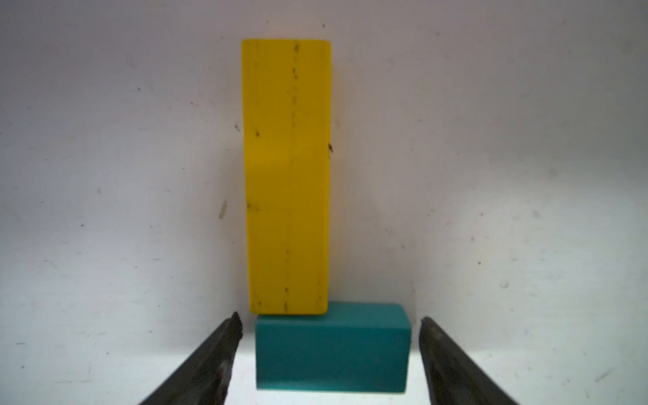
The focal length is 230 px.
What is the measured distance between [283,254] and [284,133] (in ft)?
0.131

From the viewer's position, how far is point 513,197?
0.303 ft

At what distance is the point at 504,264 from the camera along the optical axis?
0.097 m

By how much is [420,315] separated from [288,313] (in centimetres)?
5.8

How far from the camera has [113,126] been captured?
8.7cm

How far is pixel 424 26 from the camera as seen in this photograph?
8.2 centimetres

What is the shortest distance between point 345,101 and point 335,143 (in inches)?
0.59

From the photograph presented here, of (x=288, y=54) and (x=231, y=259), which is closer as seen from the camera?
(x=288, y=54)

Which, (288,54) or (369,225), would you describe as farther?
(369,225)

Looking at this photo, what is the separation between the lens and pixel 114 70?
0.084 meters

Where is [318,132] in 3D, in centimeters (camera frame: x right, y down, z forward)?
(-0.2, -2.1, 7.6)

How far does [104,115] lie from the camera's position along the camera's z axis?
0.282ft

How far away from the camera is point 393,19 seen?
8.2cm

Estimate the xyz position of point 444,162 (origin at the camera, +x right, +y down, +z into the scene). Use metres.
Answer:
(0.048, -0.014, 0.090)

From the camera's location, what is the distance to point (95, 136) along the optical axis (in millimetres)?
87

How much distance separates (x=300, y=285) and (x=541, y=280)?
10.3 centimetres
